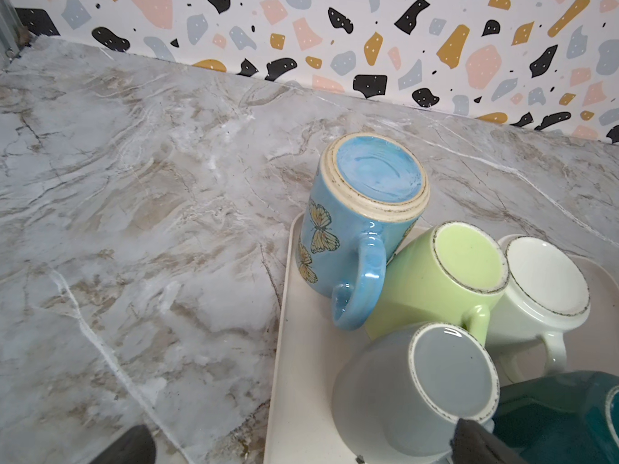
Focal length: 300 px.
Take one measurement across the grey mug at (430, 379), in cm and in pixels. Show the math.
Real span ≈ 11.1 cm
Edge pixels: (348, 446), (477, 342)
Span in the image = √((477 − 348)² + (446 − 342)²) = 166 px
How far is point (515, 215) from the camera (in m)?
0.400
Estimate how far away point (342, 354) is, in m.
0.260
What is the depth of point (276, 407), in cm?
23.0
